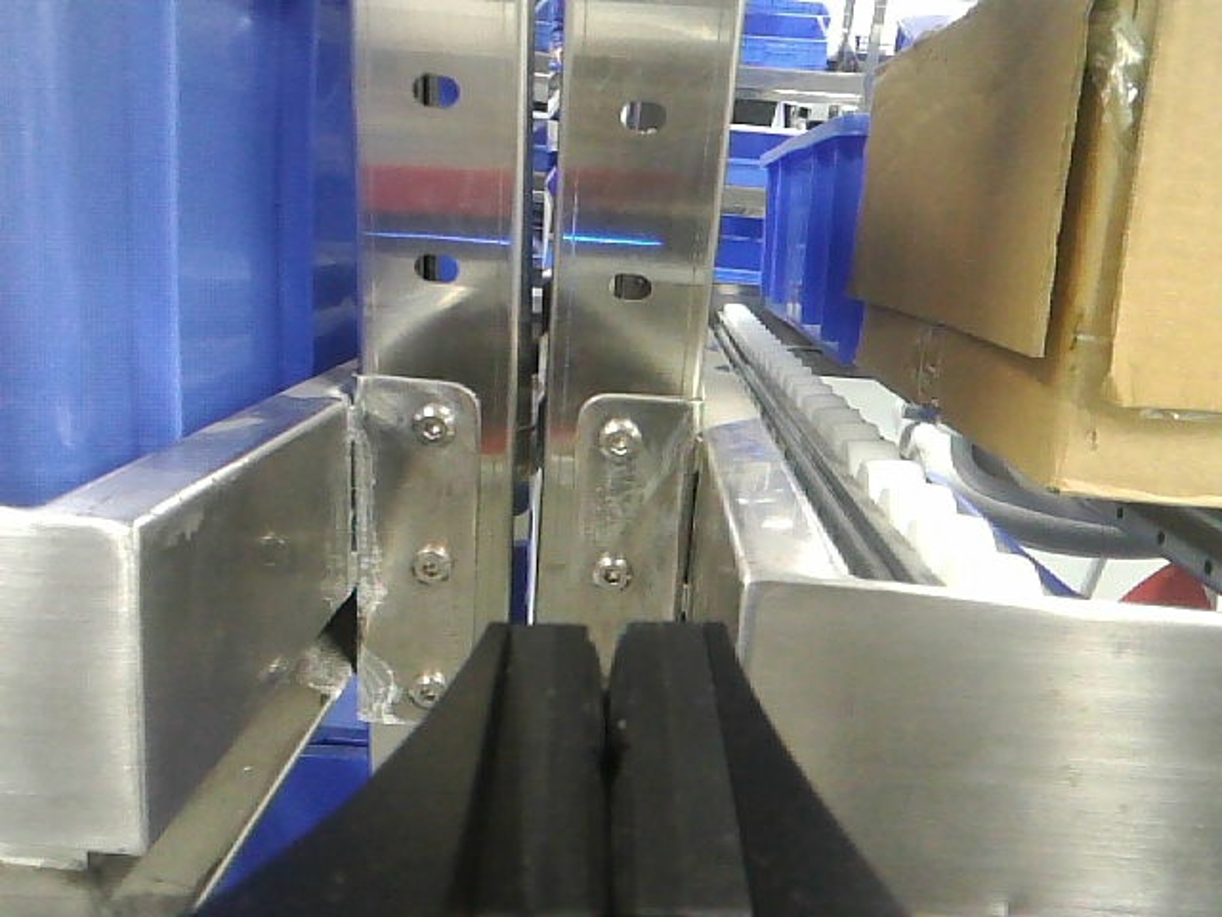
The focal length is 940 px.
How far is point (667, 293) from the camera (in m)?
0.272
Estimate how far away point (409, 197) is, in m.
0.265
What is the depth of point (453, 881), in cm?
6.8
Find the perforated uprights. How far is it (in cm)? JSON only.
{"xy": [631, 213], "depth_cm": 26.6}
